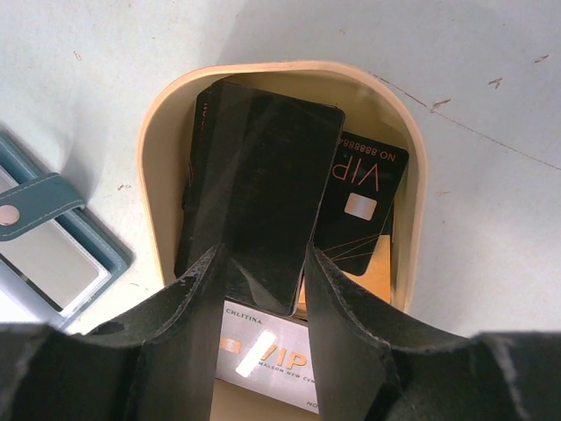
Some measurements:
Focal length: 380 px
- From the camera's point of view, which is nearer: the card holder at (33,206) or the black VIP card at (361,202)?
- The black VIP card, it seems.
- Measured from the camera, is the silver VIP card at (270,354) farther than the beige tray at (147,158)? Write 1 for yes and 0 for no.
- 1
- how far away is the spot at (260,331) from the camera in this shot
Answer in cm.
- Around 18.4 centimeters.
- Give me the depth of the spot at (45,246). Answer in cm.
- About 21.2 centimeters.
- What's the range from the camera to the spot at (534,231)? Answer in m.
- That's 0.161 meters.
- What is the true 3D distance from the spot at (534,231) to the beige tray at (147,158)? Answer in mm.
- I get 159 millimeters.
